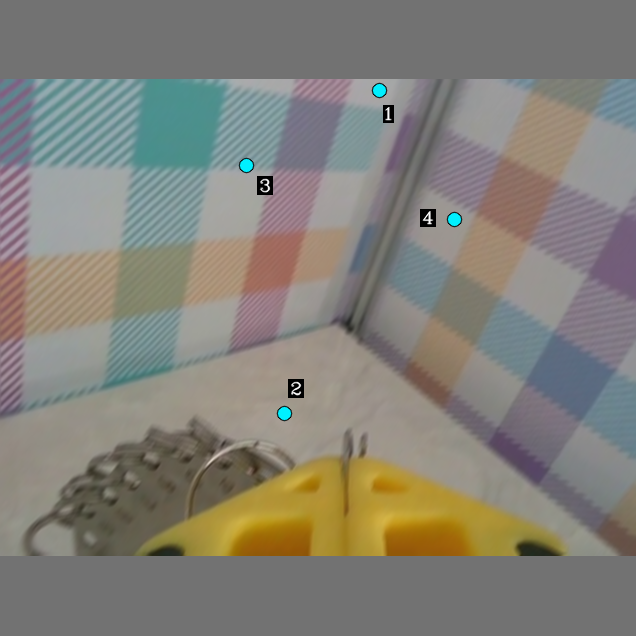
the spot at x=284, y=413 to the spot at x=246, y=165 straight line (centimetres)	29.9
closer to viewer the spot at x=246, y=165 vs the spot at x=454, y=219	spot at x=246, y=165
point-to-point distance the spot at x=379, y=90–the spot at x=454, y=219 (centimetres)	21.8
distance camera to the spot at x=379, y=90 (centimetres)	67.3
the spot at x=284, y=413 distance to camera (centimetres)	66.2
